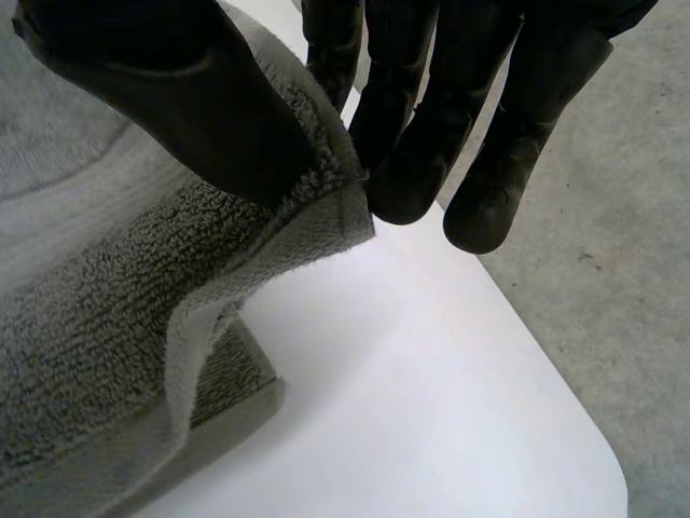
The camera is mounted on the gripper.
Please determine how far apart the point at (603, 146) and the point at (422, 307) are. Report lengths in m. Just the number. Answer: 0.269
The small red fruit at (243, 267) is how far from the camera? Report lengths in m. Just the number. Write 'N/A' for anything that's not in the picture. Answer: N/A
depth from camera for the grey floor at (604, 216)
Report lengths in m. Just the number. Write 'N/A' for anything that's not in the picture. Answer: 0.472
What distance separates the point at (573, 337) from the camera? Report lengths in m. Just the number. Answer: 0.515
